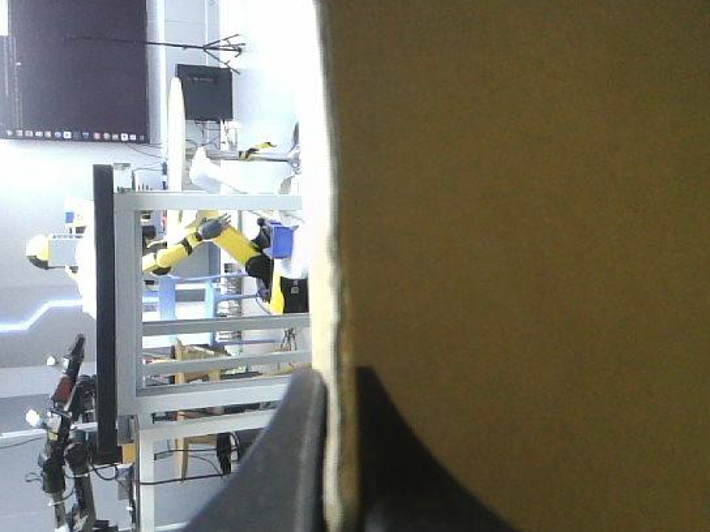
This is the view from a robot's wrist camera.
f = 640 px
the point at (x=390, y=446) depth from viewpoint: 9cm.
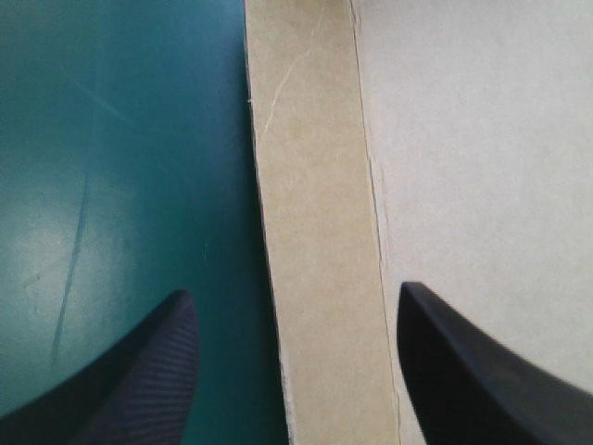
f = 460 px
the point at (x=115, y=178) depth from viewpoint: 27cm.
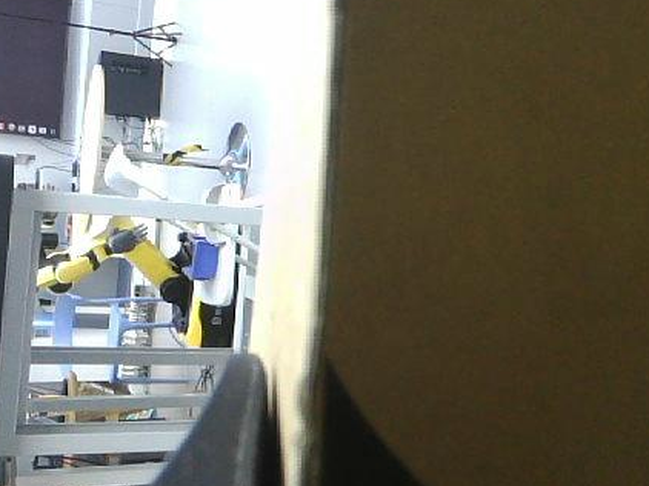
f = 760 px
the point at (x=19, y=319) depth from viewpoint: 173cm.
